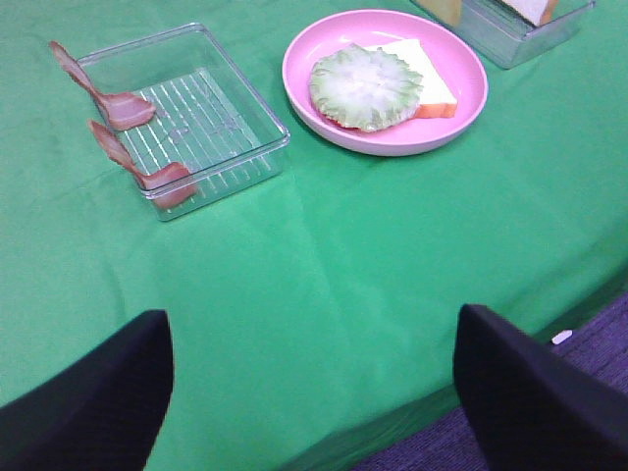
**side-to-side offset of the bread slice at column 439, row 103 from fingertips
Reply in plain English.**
Lining my fingers up with the bread slice at column 439, row 103 takes a sideways move of 13.3 cm to the right.

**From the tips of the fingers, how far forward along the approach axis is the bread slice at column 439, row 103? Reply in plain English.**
The approach-axis offset between the TCP and the bread slice at column 439, row 103 is 39.0 cm.

